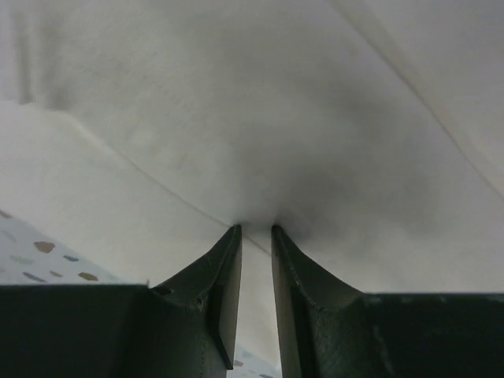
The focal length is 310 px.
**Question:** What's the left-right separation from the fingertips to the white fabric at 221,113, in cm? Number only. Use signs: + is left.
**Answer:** +1.2

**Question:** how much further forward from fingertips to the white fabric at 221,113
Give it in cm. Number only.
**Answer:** 1.0

